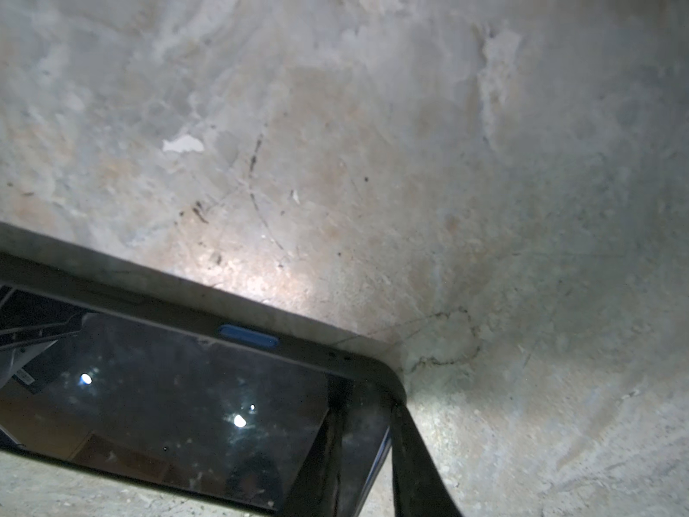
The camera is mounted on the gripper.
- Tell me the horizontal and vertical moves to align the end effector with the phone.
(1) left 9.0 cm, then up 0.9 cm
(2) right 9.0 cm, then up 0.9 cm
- 1
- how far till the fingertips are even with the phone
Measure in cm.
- 1.0 cm.
